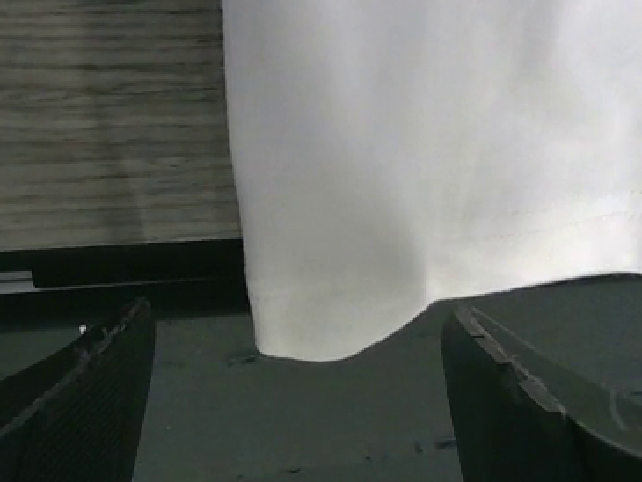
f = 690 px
So which is further, pixel (48, 118) or pixel (614, 241)? Tell me briefly. Depth comparison of pixel (48, 118) and pixel (614, 241): the farther is pixel (614, 241).
Hey, which is nearer the camera, pixel (363, 468) or pixel (58, 245)? Tell me briefly. Weighing pixel (363, 468) against pixel (58, 245) for camera distance, the nearer is pixel (58, 245).
Depth of pixel (424, 435) from the viewer in centimeters? Tell me briefly. The depth of pixel (424, 435) is 20.6 cm.
What's the 3D distance pixel (363, 468) to pixel (48, 118) in centimeters? Tell me briefly. The 3D distance between pixel (363, 468) and pixel (48, 118) comes to 13.8 cm.
Taking 20 cm as the threshold, is pixel (408, 104) beyond it from the camera? No.
What depth does the camera see pixel (458, 373) at in centimeters? Tell me briefly. The depth of pixel (458, 373) is 13.7 cm.
